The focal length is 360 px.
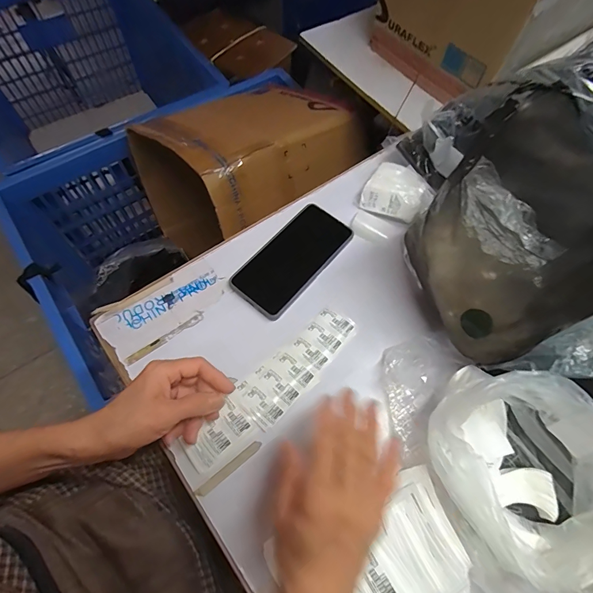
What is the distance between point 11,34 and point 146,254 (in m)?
1.02

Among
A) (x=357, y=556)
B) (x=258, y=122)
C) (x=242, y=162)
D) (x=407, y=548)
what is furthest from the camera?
(x=258, y=122)

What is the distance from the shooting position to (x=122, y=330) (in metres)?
0.42

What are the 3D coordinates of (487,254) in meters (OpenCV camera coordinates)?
(0.167, -0.036, 0.317)

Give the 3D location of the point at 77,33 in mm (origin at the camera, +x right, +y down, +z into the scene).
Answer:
(-781, -940, 1298)

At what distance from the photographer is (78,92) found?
57.72 inches

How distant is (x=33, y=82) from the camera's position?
4.498 ft

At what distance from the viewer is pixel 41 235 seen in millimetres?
1011

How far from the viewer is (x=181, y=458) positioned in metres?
0.37

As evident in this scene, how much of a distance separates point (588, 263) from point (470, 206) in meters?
0.10

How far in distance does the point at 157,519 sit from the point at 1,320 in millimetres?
1143

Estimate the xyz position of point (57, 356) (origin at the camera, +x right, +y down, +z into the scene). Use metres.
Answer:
(-0.765, 0.191, 1.167)

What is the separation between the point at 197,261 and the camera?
46.2 centimetres

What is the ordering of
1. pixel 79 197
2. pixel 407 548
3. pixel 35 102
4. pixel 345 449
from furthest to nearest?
pixel 35 102, pixel 79 197, pixel 407 548, pixel 345 449

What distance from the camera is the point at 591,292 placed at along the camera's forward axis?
257 millimetres

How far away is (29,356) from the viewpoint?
3.786 feet

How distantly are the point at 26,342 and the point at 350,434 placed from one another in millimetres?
1256

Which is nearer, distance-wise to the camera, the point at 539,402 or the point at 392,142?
the point at 539,402

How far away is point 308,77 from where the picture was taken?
47.30 inches

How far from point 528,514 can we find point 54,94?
1.88 meters

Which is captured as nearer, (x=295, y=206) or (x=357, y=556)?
(x=357, y=556)

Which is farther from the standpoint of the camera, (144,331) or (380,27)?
(380,27)

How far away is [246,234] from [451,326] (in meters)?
0.27
